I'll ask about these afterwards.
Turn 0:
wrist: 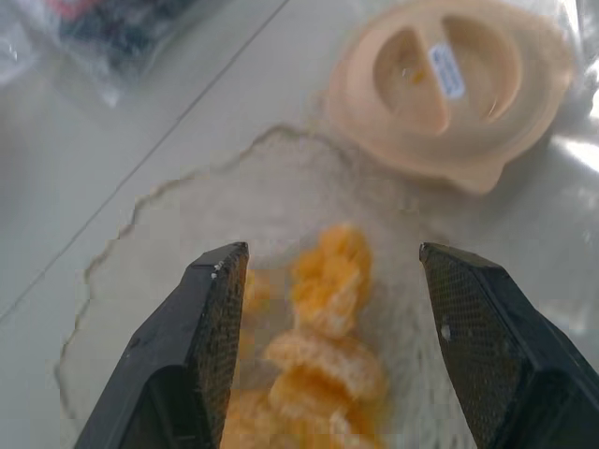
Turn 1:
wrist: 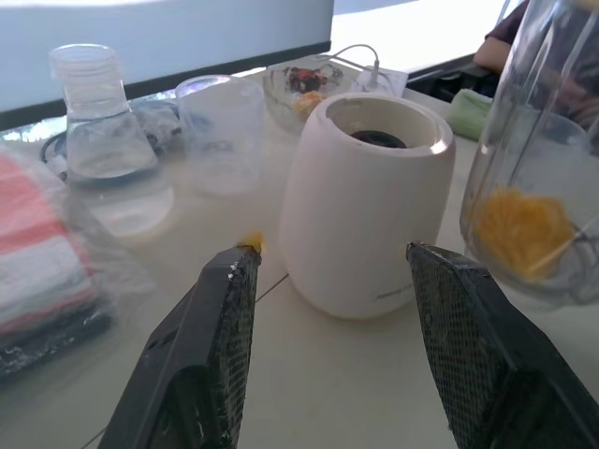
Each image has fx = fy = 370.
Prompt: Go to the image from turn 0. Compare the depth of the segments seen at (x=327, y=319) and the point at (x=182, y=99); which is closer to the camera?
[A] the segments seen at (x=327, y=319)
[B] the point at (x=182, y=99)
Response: [A] the segments seen at (x=327, y=319)

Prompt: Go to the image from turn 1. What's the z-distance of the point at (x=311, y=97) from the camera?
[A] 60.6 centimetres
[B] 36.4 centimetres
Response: [A] 60.6 centimetres

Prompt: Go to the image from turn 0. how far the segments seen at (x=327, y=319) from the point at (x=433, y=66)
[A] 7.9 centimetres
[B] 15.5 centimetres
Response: [B] 15.5 centimetres

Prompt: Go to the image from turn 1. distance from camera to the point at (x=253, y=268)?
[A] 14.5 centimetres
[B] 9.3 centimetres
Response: [B] 9.3 centimetres

